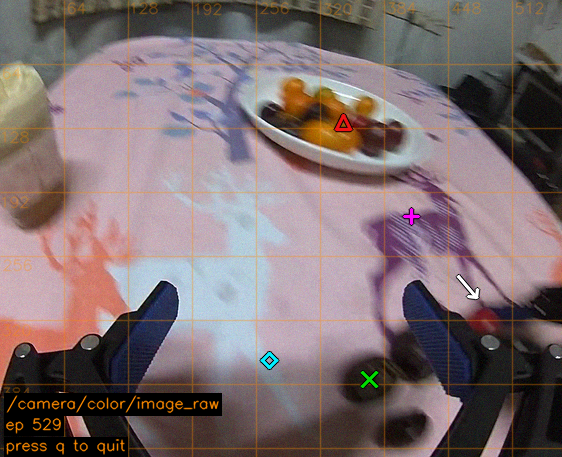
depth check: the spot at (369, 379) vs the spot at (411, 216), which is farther the spot at (411, 216)
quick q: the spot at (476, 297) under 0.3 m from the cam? yes
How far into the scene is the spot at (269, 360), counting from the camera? 0.155 m
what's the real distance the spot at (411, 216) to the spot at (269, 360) 0.201 m
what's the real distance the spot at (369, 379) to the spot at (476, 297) 0.153 m
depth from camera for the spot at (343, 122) 0.319 m
